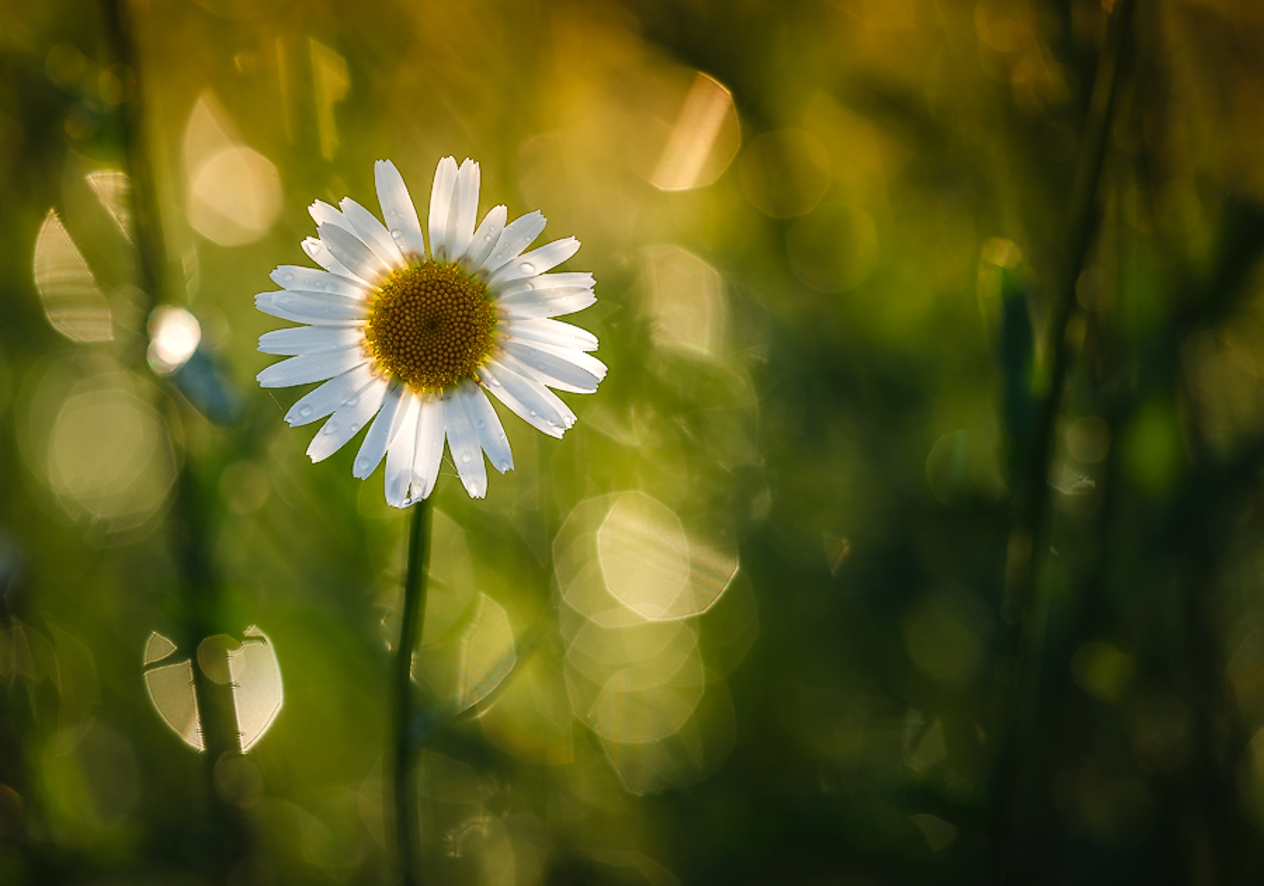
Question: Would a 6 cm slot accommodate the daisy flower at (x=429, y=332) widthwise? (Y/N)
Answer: Y

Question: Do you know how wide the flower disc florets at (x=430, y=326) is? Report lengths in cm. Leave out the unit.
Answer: 1.6

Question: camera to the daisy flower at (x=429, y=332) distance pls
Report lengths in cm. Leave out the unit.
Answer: 10.3

